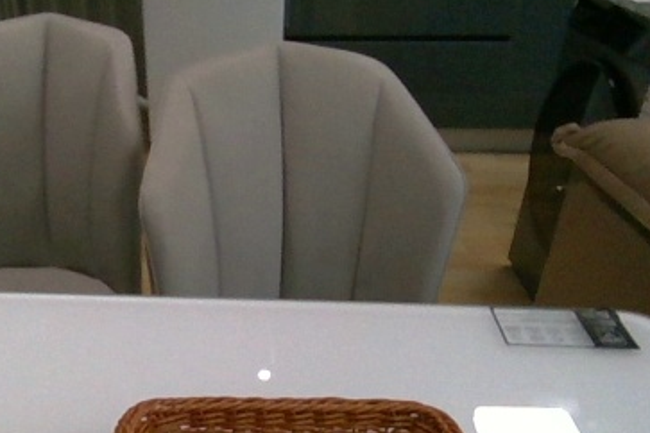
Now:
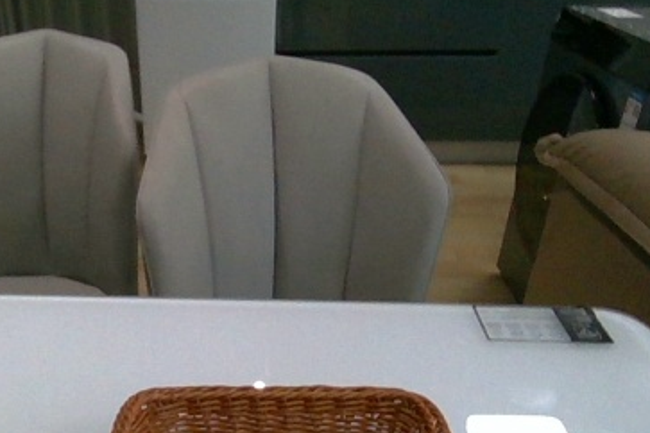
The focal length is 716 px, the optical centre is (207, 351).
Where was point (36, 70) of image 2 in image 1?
[37, 55]
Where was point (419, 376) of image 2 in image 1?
[434, 383]
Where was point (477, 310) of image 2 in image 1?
[494, 312]
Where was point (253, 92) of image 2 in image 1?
[261, 79]
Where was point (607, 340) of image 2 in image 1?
[633, 346]
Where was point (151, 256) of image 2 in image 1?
[154, 249]
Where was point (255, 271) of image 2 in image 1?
[261, 265]
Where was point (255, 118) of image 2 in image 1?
[263, 107]
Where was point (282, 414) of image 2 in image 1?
[290, 427]
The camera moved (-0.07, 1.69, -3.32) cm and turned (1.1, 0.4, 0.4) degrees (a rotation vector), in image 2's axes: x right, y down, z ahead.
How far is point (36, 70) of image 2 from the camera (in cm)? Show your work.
Match in image 1: (37, 55)
Lens distortion: small
Corrected for the turn = (37, 55) rotated by (-1.1, -0.4, -0.4) degrees = (31, 72)
Parallax in x = 31 - 36 = -5 px, too small to triangulate
Depth ~ 133.3 cm
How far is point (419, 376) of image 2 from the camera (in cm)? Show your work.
Match in image 1: (434, 383)
Lens distortion: small
Corrected for the turn = (434, 383) rotated by (-1.1, -0.4, -0.4) degrees = (429, 395)
Parallax in y = 395 - 376 = 19 px
Pixels from centre = 395 - 351 = 44 px
Depth = (focal length * move down - pixels from centre * move ahead) / parallax = (716 * 1.69 - 44 * (-3.32)) / 19 = (1210.04 - (-146.08)) / 19 = 1356.12 / 19 = 71.4 cm
